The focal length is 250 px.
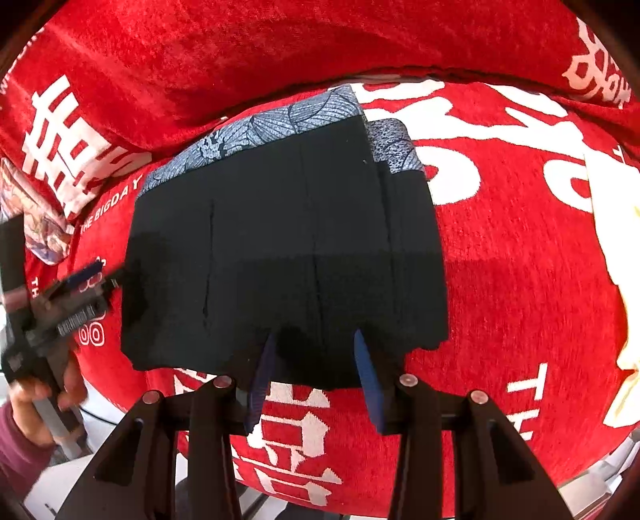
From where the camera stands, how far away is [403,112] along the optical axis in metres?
0.197

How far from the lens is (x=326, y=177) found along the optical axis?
149 millimetres

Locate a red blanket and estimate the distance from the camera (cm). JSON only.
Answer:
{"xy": [520, 280], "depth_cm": 14.2}

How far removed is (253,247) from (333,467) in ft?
0.665

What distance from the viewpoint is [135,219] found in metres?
0.216

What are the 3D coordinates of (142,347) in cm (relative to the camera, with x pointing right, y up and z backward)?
(-17.1, -7.4, -19.0)

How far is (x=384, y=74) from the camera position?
0.209 meters

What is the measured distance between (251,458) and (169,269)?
8.19 inches

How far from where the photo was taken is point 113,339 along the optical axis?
305 mm

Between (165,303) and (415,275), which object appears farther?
(165,303)

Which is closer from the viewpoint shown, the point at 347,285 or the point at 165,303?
the point at 347,285

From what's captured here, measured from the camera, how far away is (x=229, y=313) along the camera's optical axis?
6.47 inches

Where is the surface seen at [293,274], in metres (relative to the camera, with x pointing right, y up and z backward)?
(-0.014, -0.002, -0.154)

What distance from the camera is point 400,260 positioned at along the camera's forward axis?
14.1 centimetres

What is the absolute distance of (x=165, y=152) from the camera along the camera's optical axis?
1.087 feet

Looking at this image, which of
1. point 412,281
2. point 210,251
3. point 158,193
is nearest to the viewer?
point 412,281

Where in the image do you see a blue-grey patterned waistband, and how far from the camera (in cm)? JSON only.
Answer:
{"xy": [280, 116], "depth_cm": 15.2}

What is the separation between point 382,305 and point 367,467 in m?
0.153

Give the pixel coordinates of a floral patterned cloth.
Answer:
[44,224]

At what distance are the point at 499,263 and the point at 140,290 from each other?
12.29 inches
